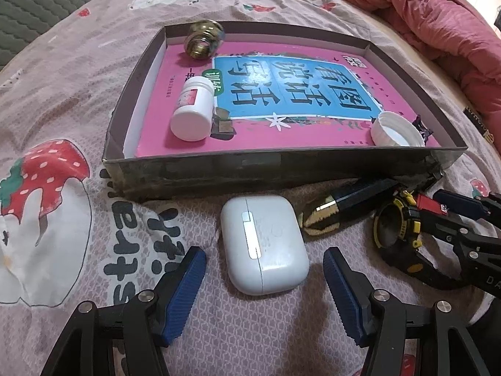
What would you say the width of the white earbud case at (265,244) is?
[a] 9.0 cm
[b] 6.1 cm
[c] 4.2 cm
[c] 4.2 cm
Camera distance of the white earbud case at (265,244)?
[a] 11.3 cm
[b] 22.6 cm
[a] 11.3 cm
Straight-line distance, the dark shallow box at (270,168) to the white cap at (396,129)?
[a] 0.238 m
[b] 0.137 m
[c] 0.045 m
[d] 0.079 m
[b] 0.137 m
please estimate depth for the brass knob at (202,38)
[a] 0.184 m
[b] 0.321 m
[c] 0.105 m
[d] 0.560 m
[a] 0.184 m
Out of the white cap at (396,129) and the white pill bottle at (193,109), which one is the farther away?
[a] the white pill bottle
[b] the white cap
[b] the white cap
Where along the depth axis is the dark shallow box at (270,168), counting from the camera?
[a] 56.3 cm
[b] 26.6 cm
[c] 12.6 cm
[c] 12.6 cm
